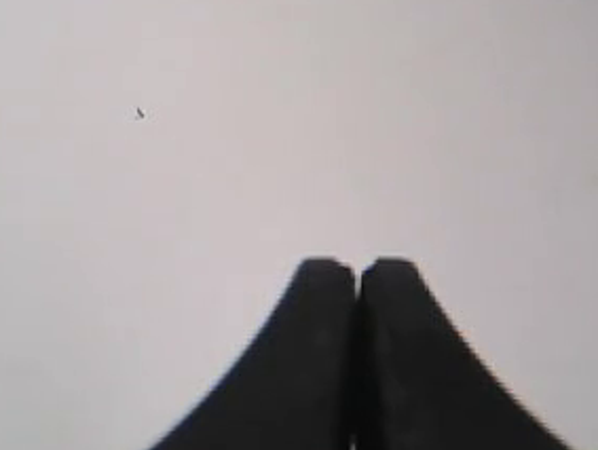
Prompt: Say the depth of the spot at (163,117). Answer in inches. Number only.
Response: 17.2

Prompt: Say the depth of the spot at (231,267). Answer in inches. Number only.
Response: 14.9

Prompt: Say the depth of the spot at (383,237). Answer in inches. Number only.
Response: 15.8

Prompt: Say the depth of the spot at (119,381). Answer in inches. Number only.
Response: 13.1

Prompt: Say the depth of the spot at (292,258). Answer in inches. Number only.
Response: 15.2

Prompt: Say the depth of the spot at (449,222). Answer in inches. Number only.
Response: 16.2

